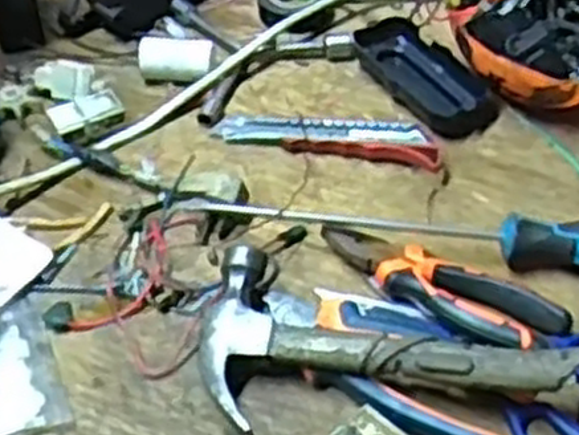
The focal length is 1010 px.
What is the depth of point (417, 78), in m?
0.738
